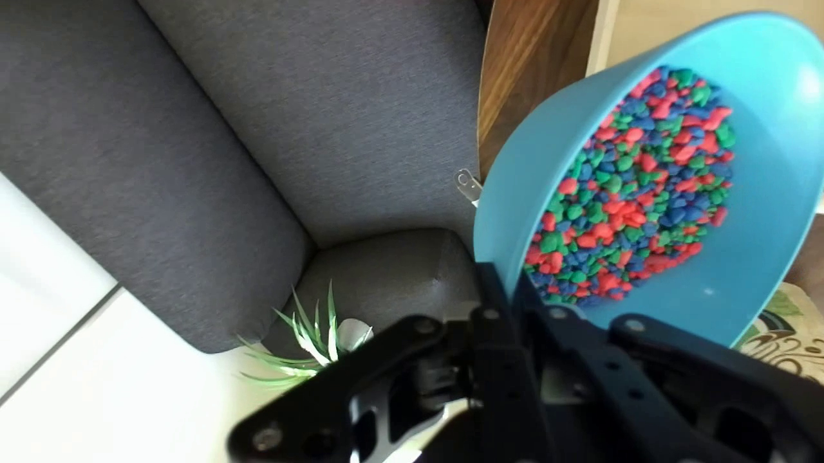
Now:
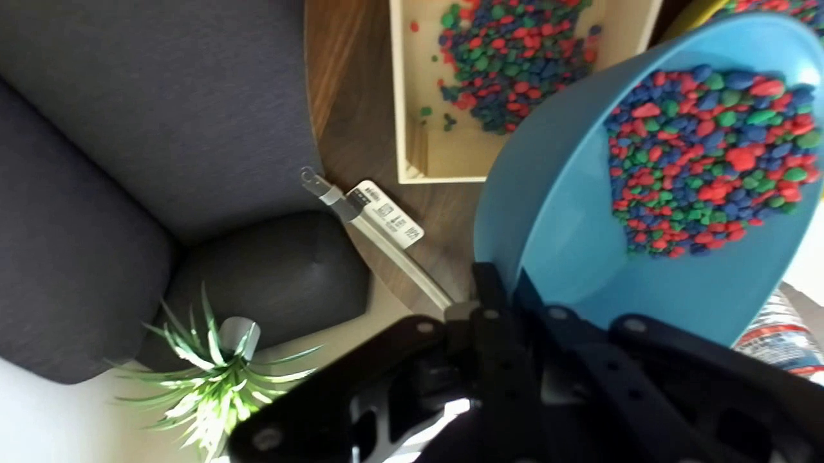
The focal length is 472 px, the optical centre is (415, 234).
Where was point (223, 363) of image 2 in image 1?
[336, 360]
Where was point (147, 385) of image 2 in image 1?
[269, 367]
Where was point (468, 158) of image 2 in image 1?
hidden
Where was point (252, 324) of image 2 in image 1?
[369, 328]
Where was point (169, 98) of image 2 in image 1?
[327, 109]
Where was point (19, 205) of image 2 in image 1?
[195, 191]
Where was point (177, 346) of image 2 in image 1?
[301, 336]
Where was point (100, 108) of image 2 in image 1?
[269, 113]
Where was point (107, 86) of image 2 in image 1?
[277, 95]
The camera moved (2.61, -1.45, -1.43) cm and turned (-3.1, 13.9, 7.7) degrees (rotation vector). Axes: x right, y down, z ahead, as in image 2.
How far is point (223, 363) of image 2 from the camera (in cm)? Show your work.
Same point in image 1: (336, 360)
Lens distortion: small
Corrected for the turn = (336, 360) rotated by (3.1, -13.9, -7.7) degrees = (231, 359)
Disparity in x = 231 − 223 = 8 px, too small to triangulate
Depth by eye ≈ 136.9 cm
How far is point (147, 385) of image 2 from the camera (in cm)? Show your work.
Same point in image 1: (269, 367)
Lens distortion: small
Corrected for the turn = (269, 367) rotated by (3.1, -13.9, -7.7) degrees = (155, 381)
Disparity in x = 155 − 147 = 8 px, too small to triangulate
Depth by eye ≈ 142.3 cm
